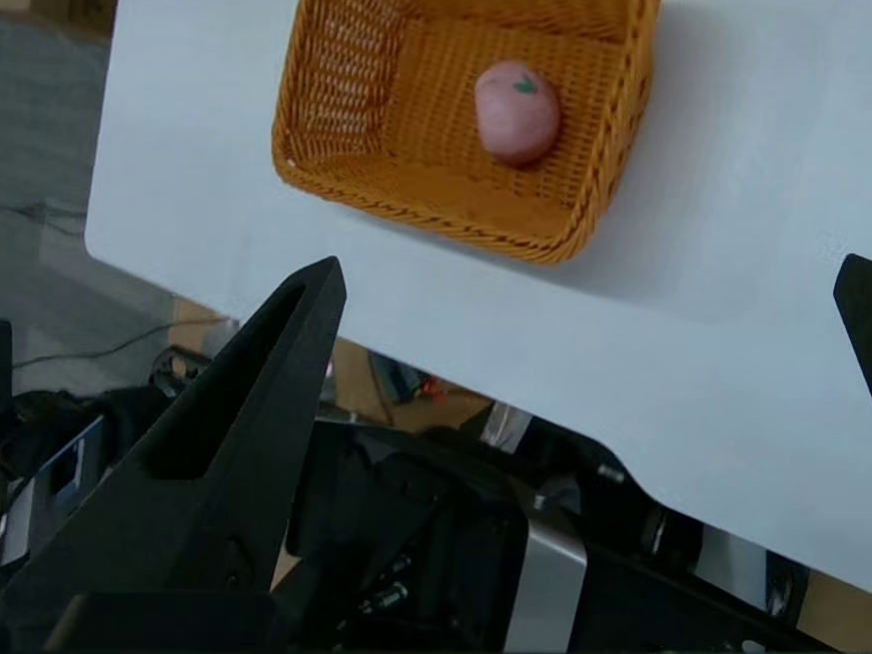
What's the as-the-crow-flies distance from the basket at x=367, y=72 to the peach at x=515, y=113?
[1] 0.13 metres [2] 1.13 metres [3] 0.56 metres [4] 0.27 metres
1
Please check if the peach at x=515, y=113's width goes beyond 0.03 metres.
[1] Yes [2] No
1
